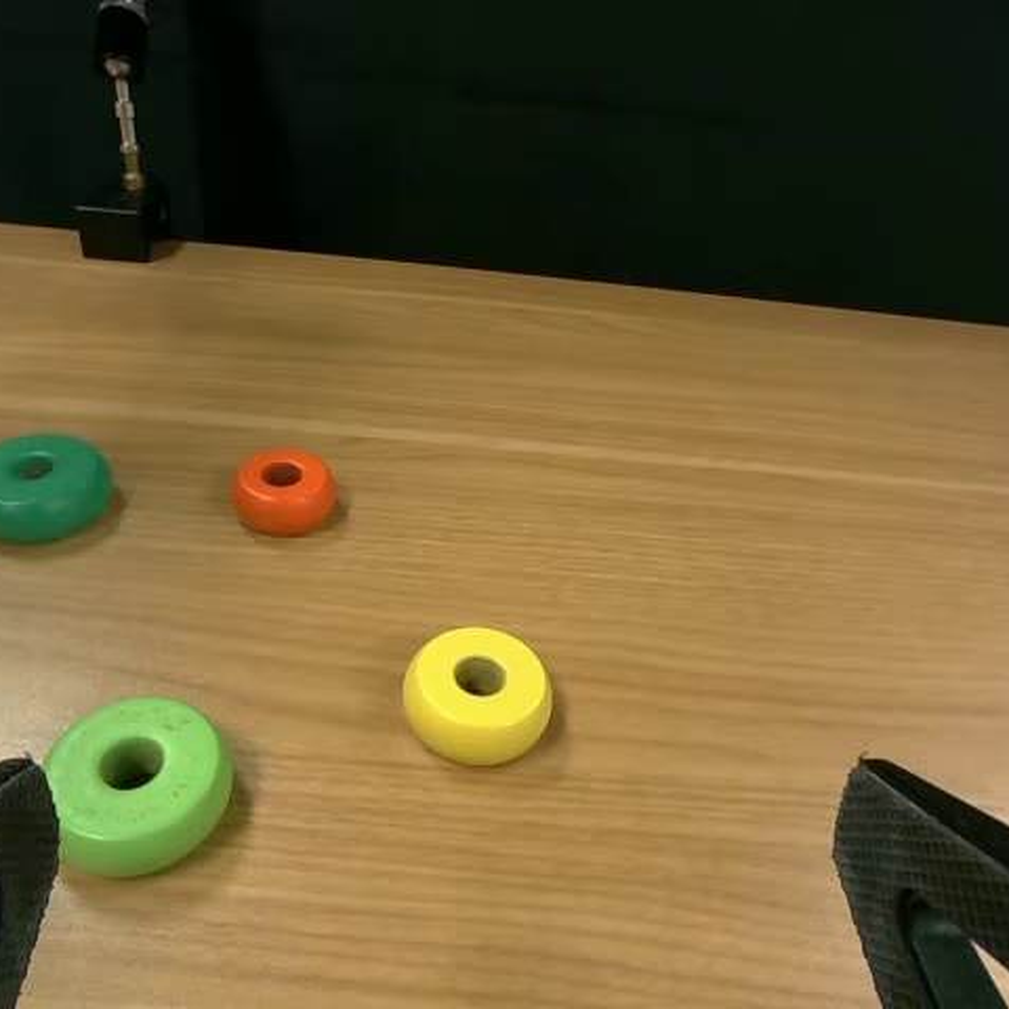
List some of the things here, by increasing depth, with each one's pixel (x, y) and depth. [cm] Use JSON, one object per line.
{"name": "light green ring", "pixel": [108, 831], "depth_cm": 21.4}
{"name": "yellow ring", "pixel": [474, 694], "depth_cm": 27.7}
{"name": "orange ring", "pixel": [284, 490], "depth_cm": 33.8}
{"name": "black metal stand", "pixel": [120, 223], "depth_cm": 54.3}

